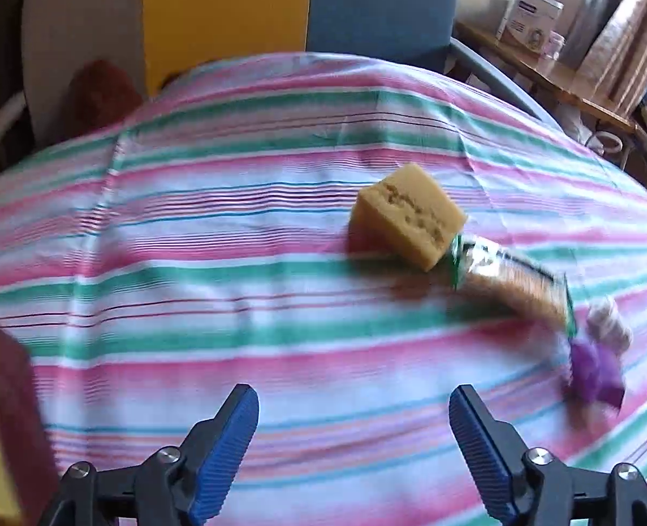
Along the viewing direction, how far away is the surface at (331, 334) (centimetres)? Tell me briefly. About 19.2 cm.
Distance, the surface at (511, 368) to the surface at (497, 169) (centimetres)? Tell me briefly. Best guess: 22.6 cm.
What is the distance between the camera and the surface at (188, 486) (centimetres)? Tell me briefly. Close to 6.3 cm.
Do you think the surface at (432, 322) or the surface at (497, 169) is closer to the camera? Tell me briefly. The surface at (432, 322) sits closer.
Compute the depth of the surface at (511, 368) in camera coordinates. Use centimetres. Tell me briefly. About 18.9 cm from the camera.
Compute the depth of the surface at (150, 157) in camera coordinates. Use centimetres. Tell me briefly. 27.0 cm, roughly.
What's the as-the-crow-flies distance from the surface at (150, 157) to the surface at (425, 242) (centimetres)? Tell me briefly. Approximately 25.2 cm.
